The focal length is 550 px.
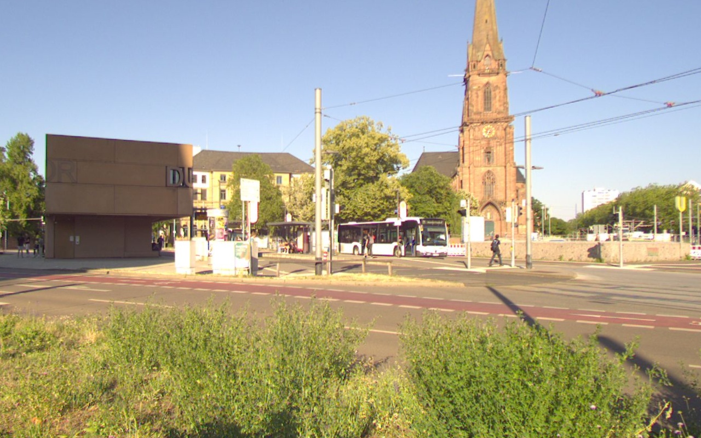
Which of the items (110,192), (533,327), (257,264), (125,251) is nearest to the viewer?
(533,327)

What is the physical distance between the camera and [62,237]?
113ft

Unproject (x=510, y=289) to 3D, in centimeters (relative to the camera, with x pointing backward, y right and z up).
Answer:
(-1784, 491, -214)

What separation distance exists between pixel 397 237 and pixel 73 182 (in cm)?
2246

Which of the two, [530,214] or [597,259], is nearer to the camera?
[530,214]

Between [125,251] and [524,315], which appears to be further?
[125,251]

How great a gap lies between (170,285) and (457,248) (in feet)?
128

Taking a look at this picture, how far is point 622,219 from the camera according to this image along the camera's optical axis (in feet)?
113

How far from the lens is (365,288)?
16231 millimetres

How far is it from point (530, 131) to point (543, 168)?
1.82 m

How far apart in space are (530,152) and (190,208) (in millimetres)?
20892

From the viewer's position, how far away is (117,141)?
33.2m

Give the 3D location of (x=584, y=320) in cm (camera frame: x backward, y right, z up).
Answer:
(-1074, 428, -183)

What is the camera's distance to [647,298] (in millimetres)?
15294

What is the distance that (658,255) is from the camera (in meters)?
40.2

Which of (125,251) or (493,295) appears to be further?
(125,251)

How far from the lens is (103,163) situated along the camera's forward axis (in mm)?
32739

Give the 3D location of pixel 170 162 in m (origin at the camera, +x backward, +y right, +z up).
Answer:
(-34.89, -11.90, 3.67)

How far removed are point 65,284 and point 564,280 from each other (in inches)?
715

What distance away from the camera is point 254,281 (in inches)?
696

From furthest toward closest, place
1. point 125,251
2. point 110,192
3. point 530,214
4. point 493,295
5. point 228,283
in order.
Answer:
point 125,251 > point 110,192 > point 530,214 > point 228,283 > point 493,295

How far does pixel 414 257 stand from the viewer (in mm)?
39627

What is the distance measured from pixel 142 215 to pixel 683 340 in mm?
31122
